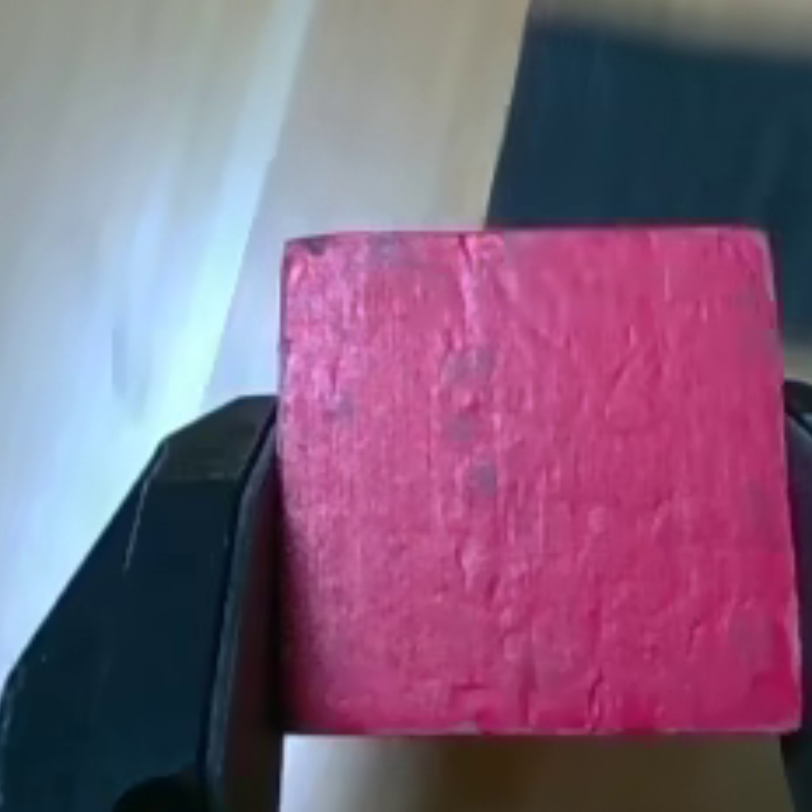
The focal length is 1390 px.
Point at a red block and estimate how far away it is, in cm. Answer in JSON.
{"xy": [533, 477], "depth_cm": 11.2}
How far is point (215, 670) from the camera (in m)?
0.088
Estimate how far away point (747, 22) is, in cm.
20.2
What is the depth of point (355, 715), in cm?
10.9
